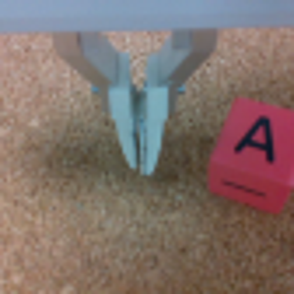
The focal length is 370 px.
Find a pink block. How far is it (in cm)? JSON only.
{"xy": [250, 162], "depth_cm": 15.4}
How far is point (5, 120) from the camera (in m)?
0.221
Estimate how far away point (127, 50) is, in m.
0.238
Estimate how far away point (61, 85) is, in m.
0.230
